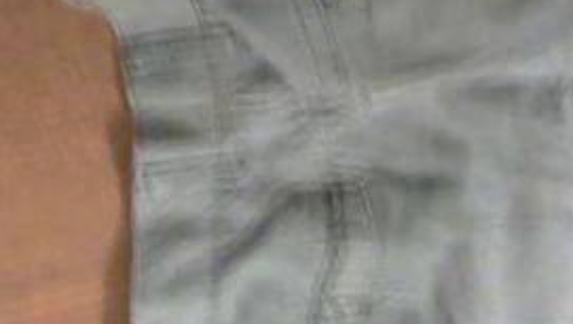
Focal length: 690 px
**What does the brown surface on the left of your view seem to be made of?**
It seems to be made of wood.

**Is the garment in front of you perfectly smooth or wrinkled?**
Wrinkled

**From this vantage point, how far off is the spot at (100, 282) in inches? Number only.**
12.2

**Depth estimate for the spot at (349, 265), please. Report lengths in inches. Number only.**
13.9

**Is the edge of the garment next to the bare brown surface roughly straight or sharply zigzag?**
Roughly straight

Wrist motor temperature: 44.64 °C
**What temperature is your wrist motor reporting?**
My wrist motor is reporting 44.64 °C.

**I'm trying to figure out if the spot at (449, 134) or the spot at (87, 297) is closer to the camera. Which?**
spot at (87, 297)

